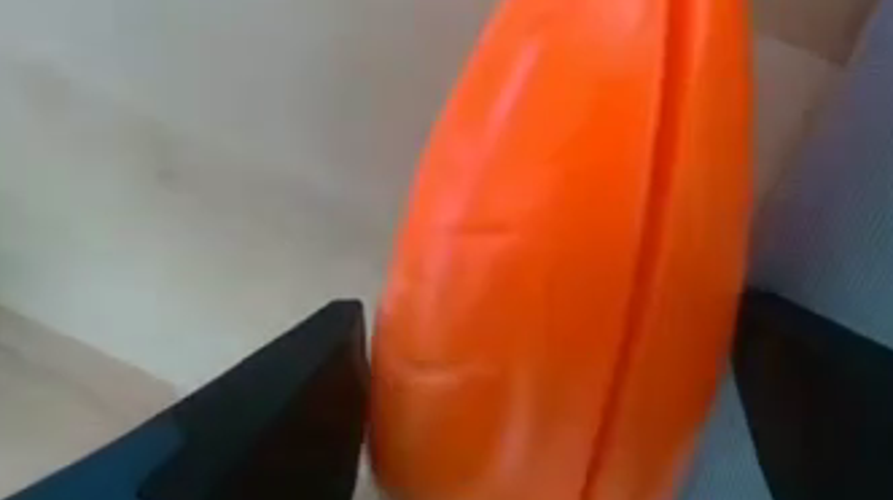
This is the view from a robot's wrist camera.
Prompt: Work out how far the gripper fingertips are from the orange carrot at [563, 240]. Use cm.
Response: 3.3 cm.

